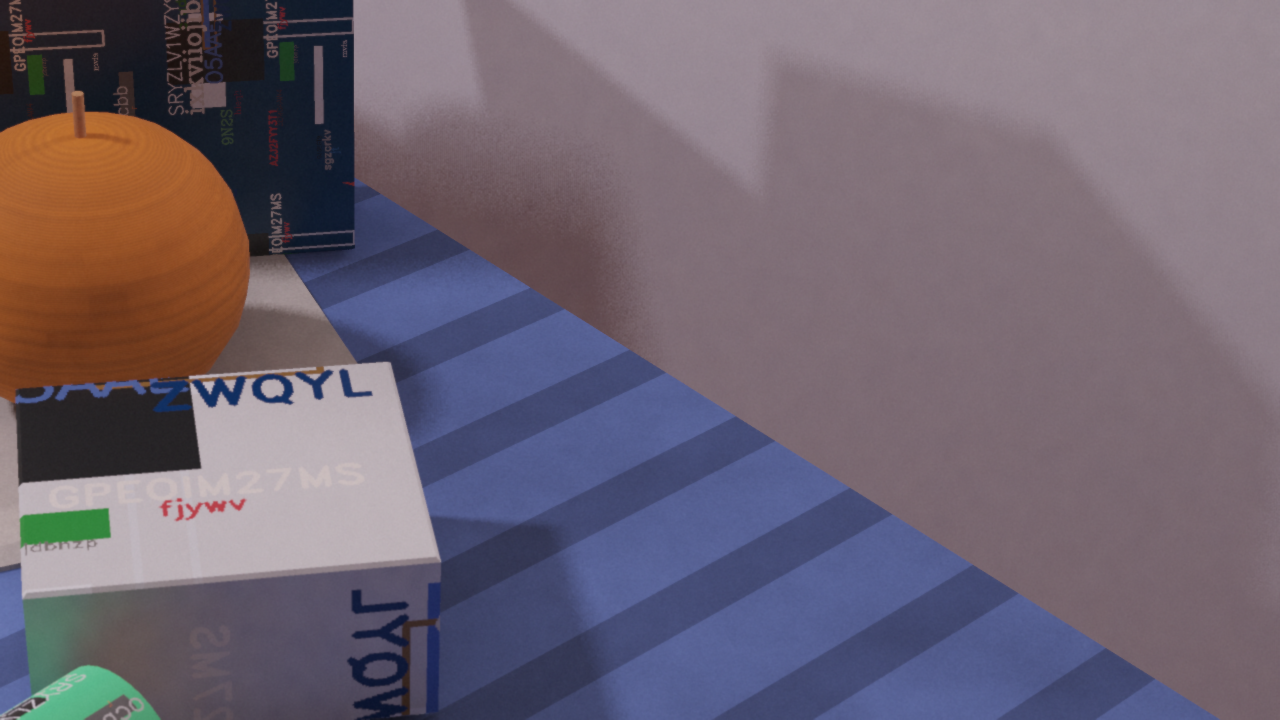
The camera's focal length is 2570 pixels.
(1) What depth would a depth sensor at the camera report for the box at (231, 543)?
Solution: 48.3 centimetres.
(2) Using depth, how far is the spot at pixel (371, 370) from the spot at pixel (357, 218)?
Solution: 13.8 centimetres.
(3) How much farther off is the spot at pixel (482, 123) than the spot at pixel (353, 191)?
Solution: 49.9 centimetres.
